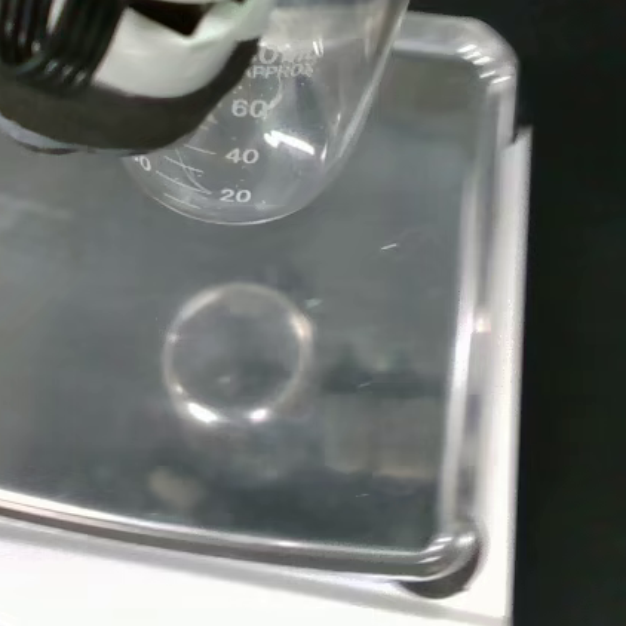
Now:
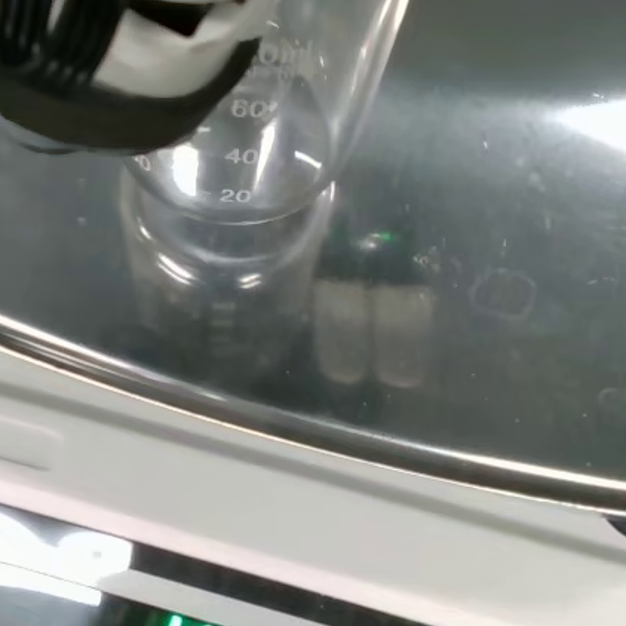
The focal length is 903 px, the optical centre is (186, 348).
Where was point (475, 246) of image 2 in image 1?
[280, 360]
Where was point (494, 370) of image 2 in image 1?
[297, 464]
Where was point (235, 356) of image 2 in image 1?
[88, 472]
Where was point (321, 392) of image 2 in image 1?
[158, 496]
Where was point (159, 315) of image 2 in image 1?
[25, 443]
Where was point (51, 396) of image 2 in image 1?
out of view
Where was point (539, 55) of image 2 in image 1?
[328, 192]
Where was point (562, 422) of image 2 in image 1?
[352, 503]
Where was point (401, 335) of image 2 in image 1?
[222, 442]
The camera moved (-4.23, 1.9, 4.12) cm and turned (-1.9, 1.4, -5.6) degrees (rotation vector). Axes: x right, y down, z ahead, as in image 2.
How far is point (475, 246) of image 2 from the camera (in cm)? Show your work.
Match in image 1: (280, 360)
Lens distortion: small
Corrected for the turn = (280, 360) rotated by (1.9, -1.4, 5.6) degrees = (258, 338)
Disparity in x = 258 - 475 = -217 px
Pixels from centre = 258 - 186 = 72 px
Depth = (focal length * move right - pixels from centre * move ahead) / disparity = (903 * (-4.23) - 72 * 4.12) / (-217) = (-3819.69 - 296.64) / (-217) = -4116.33 / (-217) = 19.0 cm
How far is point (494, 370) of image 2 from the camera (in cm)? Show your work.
Match in image 1: (297, 464)
Lens distortion: small
Corrected for the turn = (297, 464) rotated by (1.9, -1.4, 5.6) degrees = (264, 443)
Disparity in x = 264 - 494 = -230 px
Pixels from centre = 264 - 186 = 78 px
Depth = (focal length * move right - pixels from centre * move ahead) / disparity = (903 * (-4.23) - 78 * 4.12) / (-230) = (-3819.69 - 321.36) / (-230) = -4141.05 / (-230) = 18.0 cm
